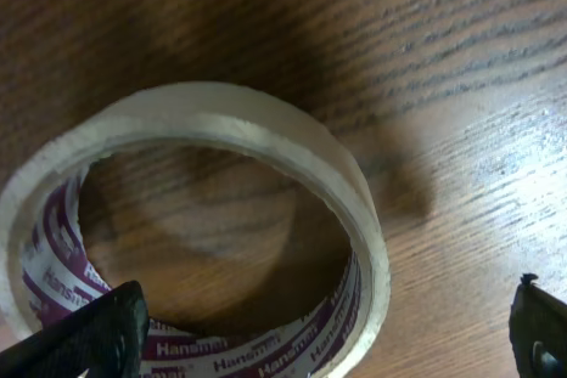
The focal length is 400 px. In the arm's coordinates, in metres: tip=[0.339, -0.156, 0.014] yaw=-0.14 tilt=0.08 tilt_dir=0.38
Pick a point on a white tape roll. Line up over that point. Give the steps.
White tape roll: pixel (218, 116)
Going straight down, the gripper lands at: (324, 246)
Gap right in the picture ≈ -0.021 m
Gap up in the picture ≈ 0.048 m
Picture right, in the arm's axes = (cos(yaw), sin(yaw)) = (cos(-0.14), sin(-0.14)) = (0.990, -0.140)
Picture up, in the arm's axes = (-sin(yaw), cos(yaw)) = (0.140, 0.990)
Move = gap right * picture right + gap up * picture up = -0.021 * (0.990, -0.140) + 0.048 * (0.140, 0.990) = (-0.014, 0.050) m
New position = tip + move = (0.339, -0.156) + (-0.014, 0.050) = (0.325, -0.106) m
Distance to move = sqrt((-0.014)^2 + 0.050^2) = 0.052 m
Already lined up (within 0.02 m)? 0.052 >= 0.02, so no
